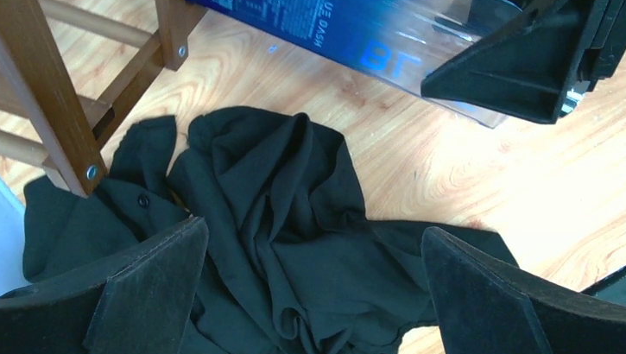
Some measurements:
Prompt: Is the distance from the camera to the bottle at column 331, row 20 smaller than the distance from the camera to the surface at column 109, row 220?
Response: Yes.

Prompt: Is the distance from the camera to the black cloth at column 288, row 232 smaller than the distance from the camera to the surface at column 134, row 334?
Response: No.

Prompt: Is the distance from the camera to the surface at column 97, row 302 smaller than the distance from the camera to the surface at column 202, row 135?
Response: Yes.

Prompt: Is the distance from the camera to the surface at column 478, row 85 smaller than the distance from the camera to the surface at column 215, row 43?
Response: Yes.

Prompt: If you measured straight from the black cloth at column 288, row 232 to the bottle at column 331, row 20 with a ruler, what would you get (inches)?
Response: 6.4 inches.

